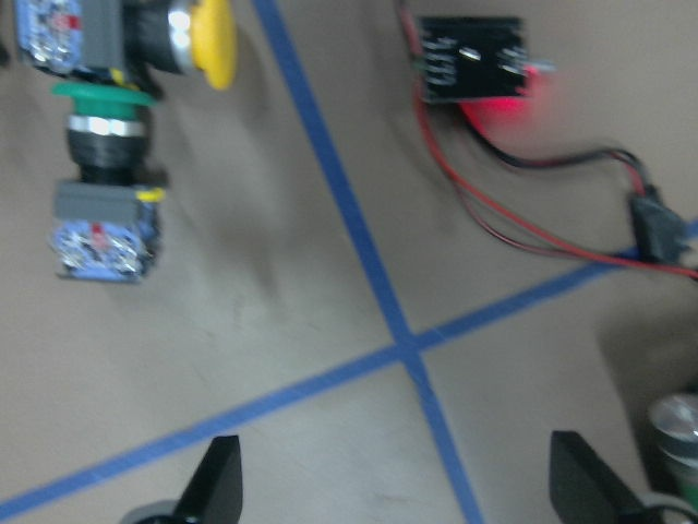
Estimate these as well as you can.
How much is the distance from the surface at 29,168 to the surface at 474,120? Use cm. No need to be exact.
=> 20 cm.
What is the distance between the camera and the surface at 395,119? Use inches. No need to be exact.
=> 9 in.
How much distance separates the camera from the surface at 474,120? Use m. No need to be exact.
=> 0.24 m.
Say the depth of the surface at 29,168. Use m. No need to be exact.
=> 0.22 m.
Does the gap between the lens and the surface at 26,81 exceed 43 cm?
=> Nope.
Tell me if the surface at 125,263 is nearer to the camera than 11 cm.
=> Nope.
